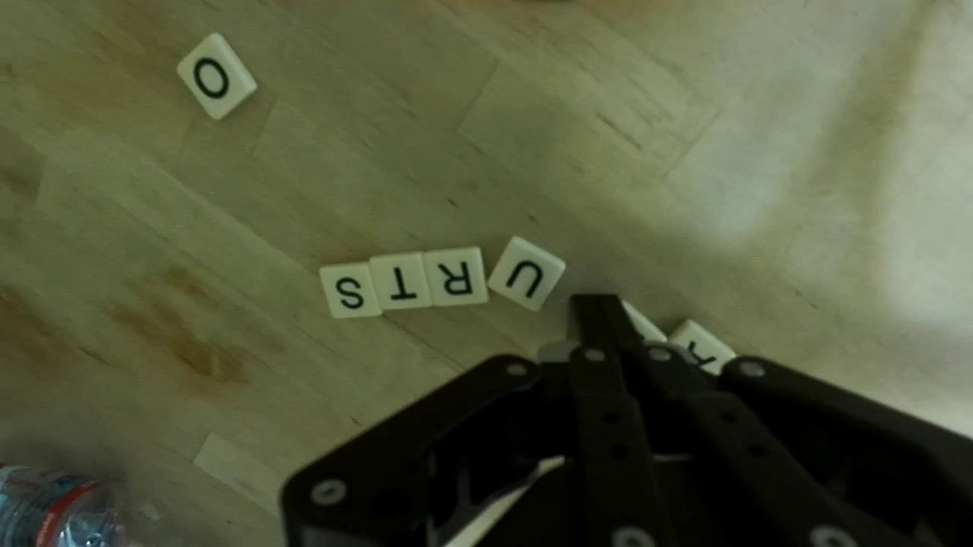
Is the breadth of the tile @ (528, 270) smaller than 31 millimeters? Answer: Yes
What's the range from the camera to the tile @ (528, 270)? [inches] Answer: The camera is 6.7 inches from the tile @ (528, 270).
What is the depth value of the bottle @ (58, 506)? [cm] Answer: That's 21.6 centimeters.
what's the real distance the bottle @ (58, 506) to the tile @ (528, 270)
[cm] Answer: About 20.5 centimeters, straight-line.
